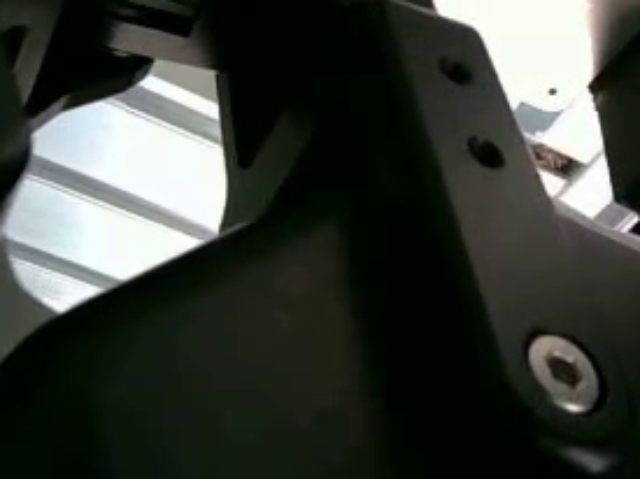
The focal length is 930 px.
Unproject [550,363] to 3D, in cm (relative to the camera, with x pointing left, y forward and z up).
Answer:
(-1.8, 7.0, -0.9)

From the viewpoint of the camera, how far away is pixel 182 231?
0.935ft

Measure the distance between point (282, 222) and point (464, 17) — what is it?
3.22 inches

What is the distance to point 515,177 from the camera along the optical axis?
0.272 ft

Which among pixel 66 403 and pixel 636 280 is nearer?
pixel 66 403

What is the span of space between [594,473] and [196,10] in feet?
0.248

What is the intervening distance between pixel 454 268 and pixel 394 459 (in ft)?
0.049

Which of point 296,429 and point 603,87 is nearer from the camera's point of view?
point 296,429

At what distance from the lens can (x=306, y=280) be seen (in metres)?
0.077

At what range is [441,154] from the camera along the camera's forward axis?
0.262 ft

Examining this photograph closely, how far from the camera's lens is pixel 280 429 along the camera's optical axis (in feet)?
0.219

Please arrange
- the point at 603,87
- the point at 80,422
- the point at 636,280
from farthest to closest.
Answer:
the point at 603,87 > the point at 636,280 > the point at 80,422

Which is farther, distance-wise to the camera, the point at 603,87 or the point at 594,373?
the point at 603,87

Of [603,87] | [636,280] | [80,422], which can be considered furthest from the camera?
[603,87]

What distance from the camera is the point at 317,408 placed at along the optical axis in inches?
2.71

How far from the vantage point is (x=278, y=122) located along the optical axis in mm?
107

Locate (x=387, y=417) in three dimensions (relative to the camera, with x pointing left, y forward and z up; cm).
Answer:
(-0.5, 7.0, -1.3)

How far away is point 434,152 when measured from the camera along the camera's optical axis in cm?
8.0

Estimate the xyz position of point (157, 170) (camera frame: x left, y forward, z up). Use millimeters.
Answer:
(45, 266, 20)

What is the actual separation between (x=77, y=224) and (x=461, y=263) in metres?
0.229

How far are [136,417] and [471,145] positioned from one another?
0.039 metres

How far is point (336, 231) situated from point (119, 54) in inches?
1.98

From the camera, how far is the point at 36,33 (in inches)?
3.87
